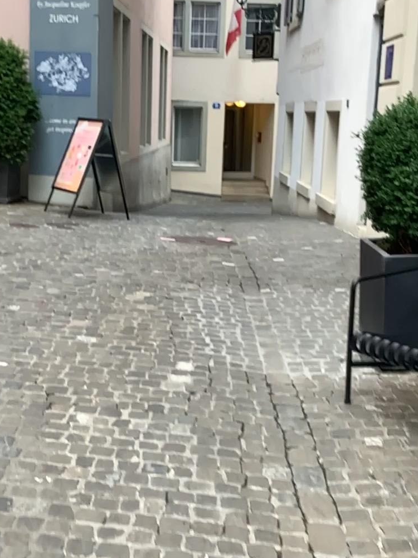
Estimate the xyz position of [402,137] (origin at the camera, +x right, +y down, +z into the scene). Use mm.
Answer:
(971, -712, 4556)

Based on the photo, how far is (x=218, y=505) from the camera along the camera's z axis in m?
3.19

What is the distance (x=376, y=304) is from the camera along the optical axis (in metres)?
4.58

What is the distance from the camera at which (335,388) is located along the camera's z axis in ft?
14.7

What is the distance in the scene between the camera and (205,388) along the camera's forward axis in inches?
170

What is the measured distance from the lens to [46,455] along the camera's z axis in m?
3.41

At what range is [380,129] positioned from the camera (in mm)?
4651

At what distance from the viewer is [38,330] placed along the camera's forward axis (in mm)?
4910

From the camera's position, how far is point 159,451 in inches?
141

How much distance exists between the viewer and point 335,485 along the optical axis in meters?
3.42

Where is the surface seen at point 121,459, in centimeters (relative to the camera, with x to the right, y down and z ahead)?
(-34, 70, 347)
